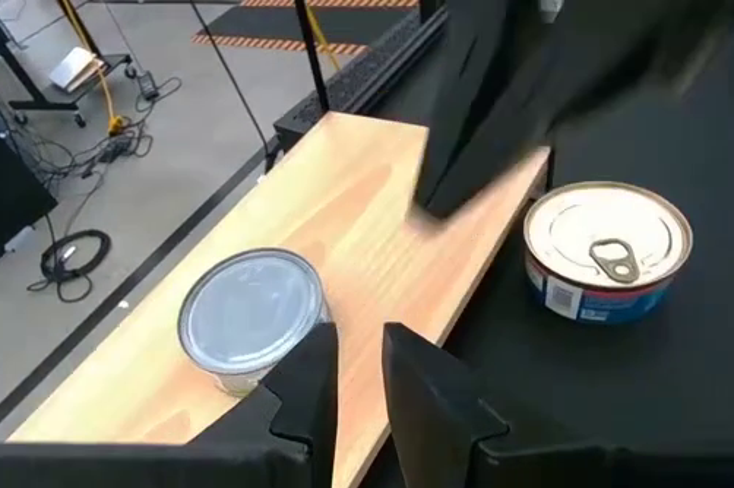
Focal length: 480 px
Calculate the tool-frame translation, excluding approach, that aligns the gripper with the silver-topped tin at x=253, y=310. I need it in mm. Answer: left by 43; down by 58
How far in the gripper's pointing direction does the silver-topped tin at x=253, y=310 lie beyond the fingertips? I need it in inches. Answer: 5.7
